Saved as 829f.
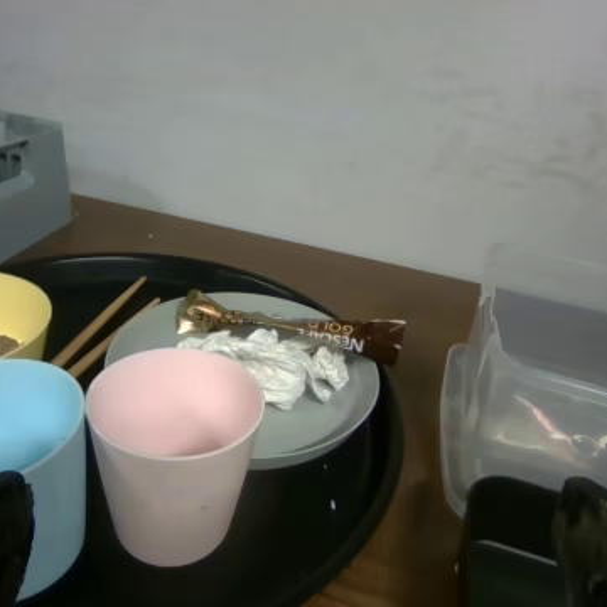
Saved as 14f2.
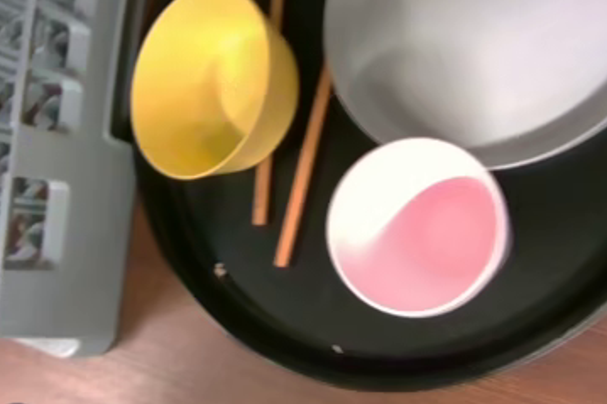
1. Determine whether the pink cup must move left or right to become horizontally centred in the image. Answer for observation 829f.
right
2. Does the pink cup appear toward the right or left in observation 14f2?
right
